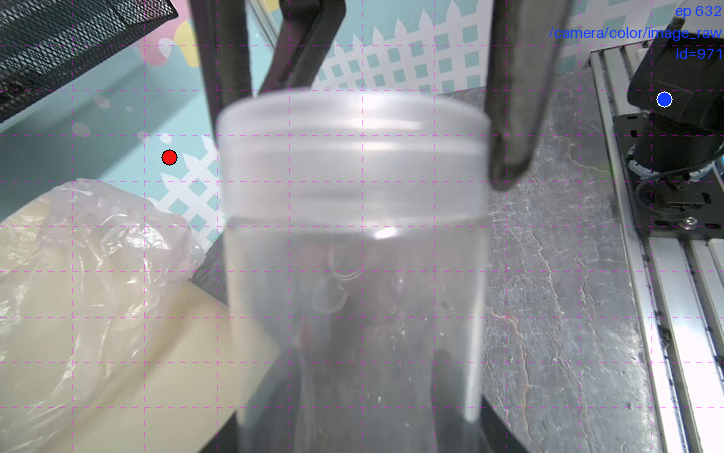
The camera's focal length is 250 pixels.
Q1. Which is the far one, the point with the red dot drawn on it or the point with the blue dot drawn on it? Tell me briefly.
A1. The point with the red dot drawn on it is more distant.

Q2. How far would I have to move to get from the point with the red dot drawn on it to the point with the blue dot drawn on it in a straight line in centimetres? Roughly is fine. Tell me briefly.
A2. 77 cm

